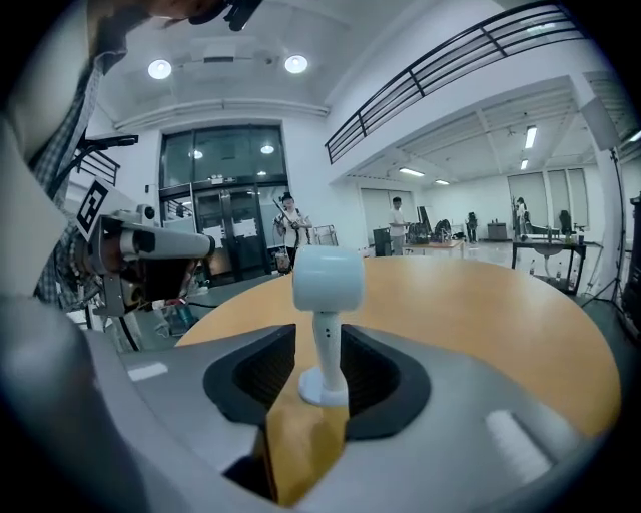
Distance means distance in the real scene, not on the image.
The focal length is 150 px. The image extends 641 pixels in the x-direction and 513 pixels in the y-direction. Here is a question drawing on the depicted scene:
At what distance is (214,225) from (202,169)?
136.7 centimetres

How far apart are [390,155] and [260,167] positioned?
9.744 feet

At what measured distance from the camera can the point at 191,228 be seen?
2.767 m

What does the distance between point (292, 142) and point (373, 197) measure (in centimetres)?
276.6

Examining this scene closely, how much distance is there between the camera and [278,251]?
3.655 meters

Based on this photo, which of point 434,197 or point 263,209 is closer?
point 263,209

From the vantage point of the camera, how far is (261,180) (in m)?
3.291

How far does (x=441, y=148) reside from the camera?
2.248m

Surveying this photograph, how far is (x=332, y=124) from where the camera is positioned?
3.270 meters

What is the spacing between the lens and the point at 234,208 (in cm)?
314.0

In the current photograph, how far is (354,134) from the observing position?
9.088ft

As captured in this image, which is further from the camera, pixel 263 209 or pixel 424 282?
pixel 263 209

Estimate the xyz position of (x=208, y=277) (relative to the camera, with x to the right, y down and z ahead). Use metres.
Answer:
(-2.558, 0.558, 2.993)

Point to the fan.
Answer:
(327, 291)

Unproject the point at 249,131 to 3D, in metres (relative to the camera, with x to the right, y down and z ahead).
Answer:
(-1.779, -3.071, 3.014)

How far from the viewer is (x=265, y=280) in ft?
10.366

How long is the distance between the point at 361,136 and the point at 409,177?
247.5 centimetres
